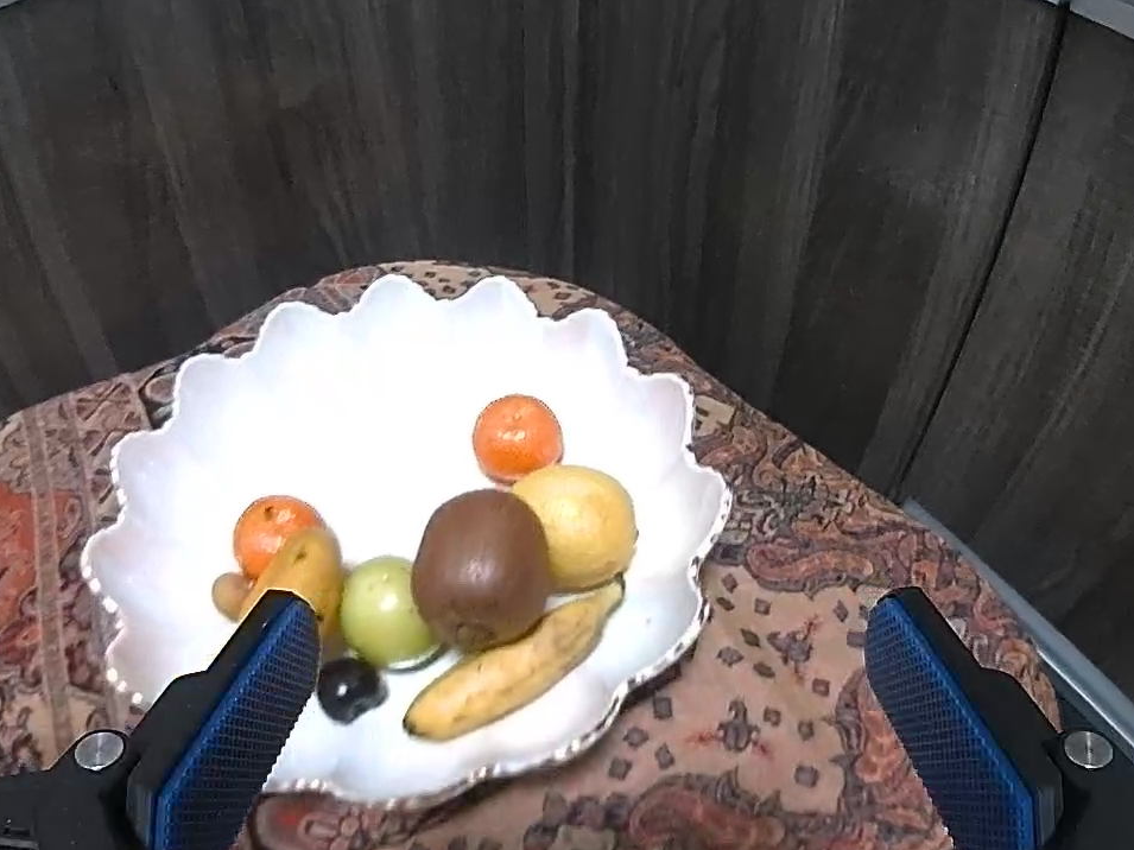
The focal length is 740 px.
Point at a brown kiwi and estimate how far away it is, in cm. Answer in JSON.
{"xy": [477, 566], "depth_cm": 25.5}
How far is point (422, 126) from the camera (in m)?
0.532
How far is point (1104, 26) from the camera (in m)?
0.224
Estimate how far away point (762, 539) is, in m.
0.357
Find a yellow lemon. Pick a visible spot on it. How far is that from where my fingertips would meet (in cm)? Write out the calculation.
Where the fingertips would meet: at (598, 589), depth ≈ 12.9 cm
Yellow lemon: at (582, 522), depth ≈ 30.1 cm
Forward = object depth − fingertip depth = 30.1 − 12.9 = 17.2 cm
Right of the fingertips ≈ -0.5 cm
Down from the fingertips ≈ 1.9 cm
Straight-line distance = √(forward² + right² + down²) = √(17.2² + (-0.5)² + 1.9²) = 17.3 cm
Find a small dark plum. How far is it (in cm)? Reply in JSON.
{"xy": [350, 689], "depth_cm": 26.9}
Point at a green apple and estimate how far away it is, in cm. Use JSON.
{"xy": [386, 608], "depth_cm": 27.8}
